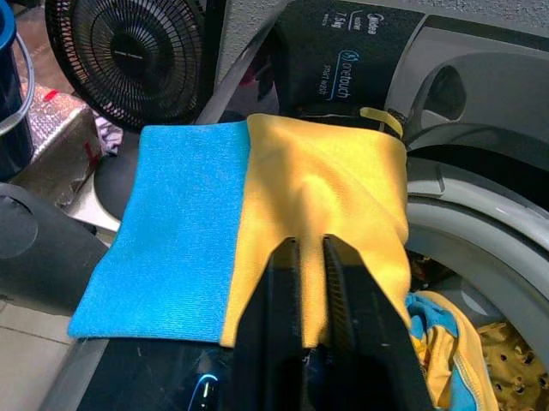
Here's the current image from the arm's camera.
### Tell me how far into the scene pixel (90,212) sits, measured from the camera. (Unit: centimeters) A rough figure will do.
roughly 85 cm

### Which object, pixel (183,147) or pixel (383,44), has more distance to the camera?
pixel (383,44)

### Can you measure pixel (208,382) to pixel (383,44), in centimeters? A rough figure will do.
roughly 22 cm

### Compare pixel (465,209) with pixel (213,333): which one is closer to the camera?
pixel (213,333)

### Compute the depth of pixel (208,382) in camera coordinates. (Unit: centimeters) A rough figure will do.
roughly 11 cm

